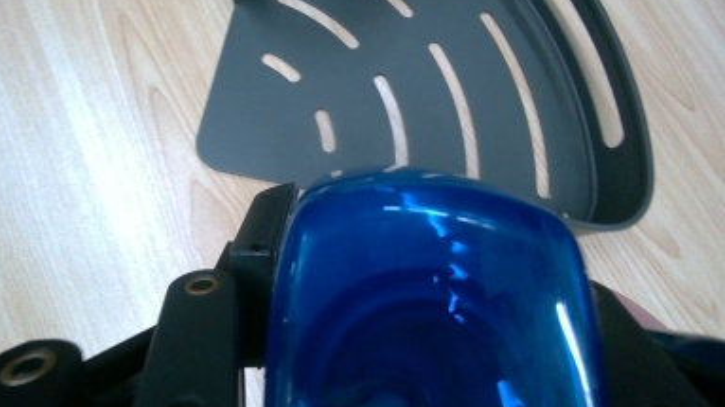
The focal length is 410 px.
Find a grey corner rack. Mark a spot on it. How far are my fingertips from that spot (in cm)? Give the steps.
Where the fingertips would meet: at (355, 224), depth ≈ 11.2 cm
Grey corner rack: at (419, 72), depth ≈ 23.9 cm
Forward = object depth - fingertip depth = 23.9 - 11.2 = 12.7 cm
Right of the fingertips ≈ 4.7 cm
Down from the fingertips ≈ -8.0 cm
Total distance = sqrt(forward^2 + right^2 + down^2) = sqrt(12.7^2 + 4.7^2 + (-8.0)^2) = 15.7 cm
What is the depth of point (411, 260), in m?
0.066
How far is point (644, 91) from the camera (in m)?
0.248
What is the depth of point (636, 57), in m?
0.252
